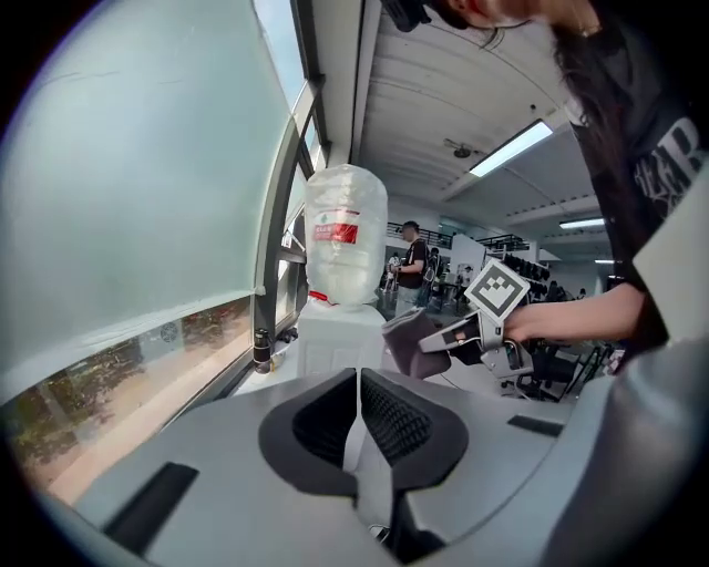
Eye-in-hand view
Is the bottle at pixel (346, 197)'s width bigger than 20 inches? nope
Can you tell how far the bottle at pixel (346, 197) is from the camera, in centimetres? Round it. The bottle at pixel (346, 197) sits about 47 centimetres away.
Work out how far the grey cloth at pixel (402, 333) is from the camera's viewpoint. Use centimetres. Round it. Depth: 28 centimetres.
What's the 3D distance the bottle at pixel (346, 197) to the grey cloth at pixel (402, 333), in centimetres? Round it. Just about 42 centimetres.
